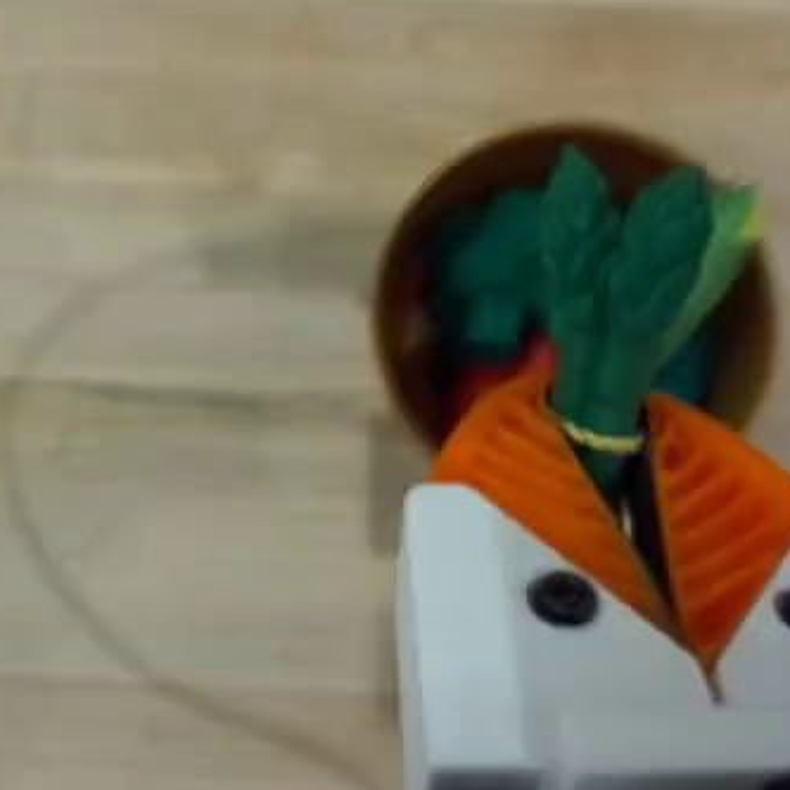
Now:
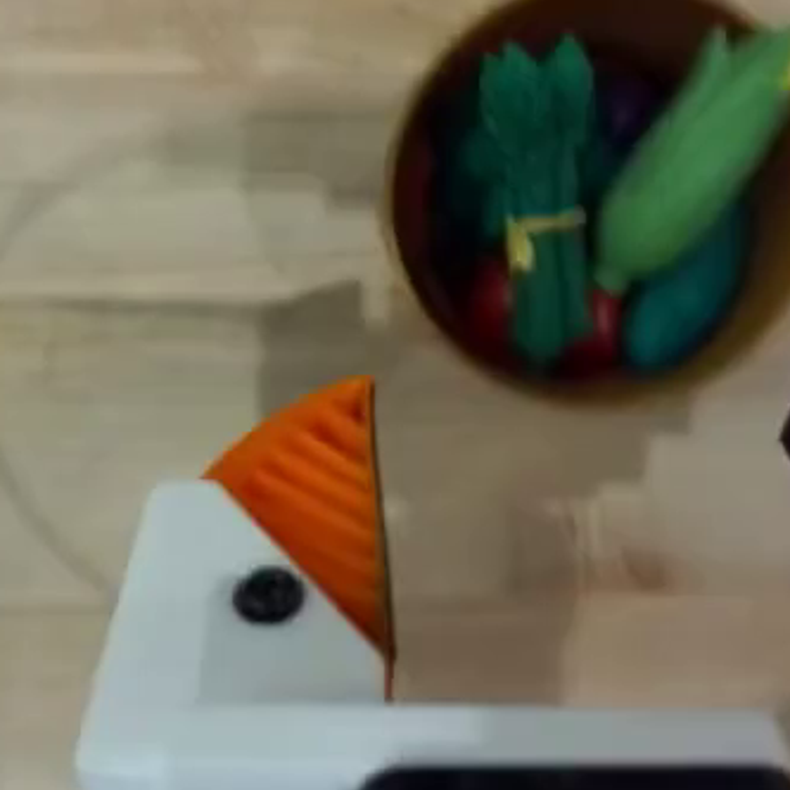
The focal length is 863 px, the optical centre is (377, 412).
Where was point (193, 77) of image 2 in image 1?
[218, 191]
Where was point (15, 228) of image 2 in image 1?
[45, 318]
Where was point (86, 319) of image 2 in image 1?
[103, 404]
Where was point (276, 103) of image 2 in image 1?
[292, 218]
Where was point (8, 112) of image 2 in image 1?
[49, 214]
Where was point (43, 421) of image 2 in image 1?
[54, 497]
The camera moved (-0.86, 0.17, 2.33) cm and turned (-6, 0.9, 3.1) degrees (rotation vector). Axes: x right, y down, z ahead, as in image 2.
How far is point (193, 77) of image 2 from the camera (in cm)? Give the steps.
In image 1: (218, 191)
Lens distortion: small
With the camera's turn undone = (218, 191) rotated by (6, -0.9, -3.1) degrees = (184, 101)
Parallax in y = 101 - 77 = 24 px
Pixels from centre = 101 - 412 = -311 px
Depth = (focal length · move down - pixels from centre · move ahead) / parallax = (863 · 0.17 - (-311) · 2.33) / 24 = (146.71 - (-724.63)) / 24 = 871.34 / 24 = 36.3 cm
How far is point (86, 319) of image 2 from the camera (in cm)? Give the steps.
In image 1: (103, 404)
Lens distortion: small
With the camera's turn undone = (103, 404) rotated by (6, -0.9, -3.1) degrees = (84, 328)
Parallax in y = 328 - 319 = 9 px, too small to triangulate
Estimated depth ≈ 37.7 cm
